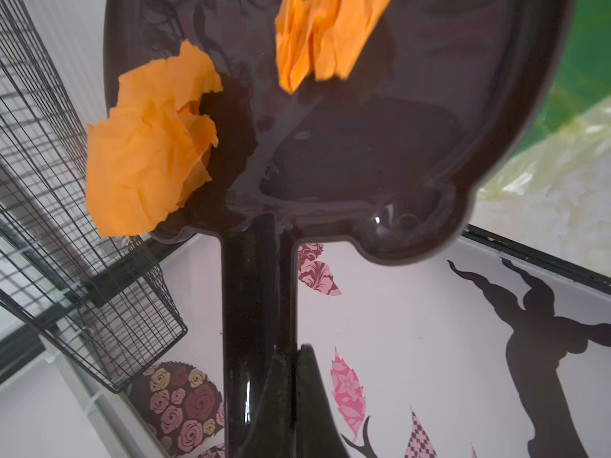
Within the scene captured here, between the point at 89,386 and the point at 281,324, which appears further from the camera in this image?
the point at 89,386

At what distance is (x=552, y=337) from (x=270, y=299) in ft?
1.448

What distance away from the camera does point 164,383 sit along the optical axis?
0.970 ft

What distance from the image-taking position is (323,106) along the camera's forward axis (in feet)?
0.295

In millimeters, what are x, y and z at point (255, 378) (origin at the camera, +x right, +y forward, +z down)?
(-19, 94, 51)

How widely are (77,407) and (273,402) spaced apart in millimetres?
349

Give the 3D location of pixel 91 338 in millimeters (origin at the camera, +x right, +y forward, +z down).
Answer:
(-260, 300, 124)

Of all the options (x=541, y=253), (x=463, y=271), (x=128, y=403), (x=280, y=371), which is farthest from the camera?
(x=463, y=271)

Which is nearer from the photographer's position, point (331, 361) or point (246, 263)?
point (246, 263)

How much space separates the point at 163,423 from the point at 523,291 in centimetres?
50.3

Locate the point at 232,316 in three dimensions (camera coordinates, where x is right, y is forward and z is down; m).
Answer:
(-0.027, 0.094, 0.030)

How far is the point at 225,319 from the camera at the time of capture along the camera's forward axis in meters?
0.095

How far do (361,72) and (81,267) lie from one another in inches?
16.12

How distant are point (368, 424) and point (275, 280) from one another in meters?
0.275

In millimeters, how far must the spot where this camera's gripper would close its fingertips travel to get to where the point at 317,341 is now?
262

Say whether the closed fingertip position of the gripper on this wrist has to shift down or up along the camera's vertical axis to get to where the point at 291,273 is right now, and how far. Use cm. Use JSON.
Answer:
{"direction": "up", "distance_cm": 3.3}

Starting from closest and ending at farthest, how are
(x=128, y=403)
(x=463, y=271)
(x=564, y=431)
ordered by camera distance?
(x=128, y=403) < (x=564, y=431) < (x=463, y=271)

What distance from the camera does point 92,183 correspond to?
91mm

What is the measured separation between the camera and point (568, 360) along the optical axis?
13.42 inches

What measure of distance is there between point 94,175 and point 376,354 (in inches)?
13.38

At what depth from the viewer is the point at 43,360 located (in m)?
0.304

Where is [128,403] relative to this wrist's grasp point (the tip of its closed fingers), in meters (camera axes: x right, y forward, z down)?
(-0.177, 0.164, 0.122)

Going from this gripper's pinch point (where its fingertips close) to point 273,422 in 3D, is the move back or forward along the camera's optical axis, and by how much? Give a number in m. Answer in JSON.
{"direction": "back", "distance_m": 0.032}

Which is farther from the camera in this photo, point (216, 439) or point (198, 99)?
point (216, 439)

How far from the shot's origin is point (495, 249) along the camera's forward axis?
1.442 feet

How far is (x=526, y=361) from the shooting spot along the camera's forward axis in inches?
13.34

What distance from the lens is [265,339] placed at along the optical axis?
92 mm
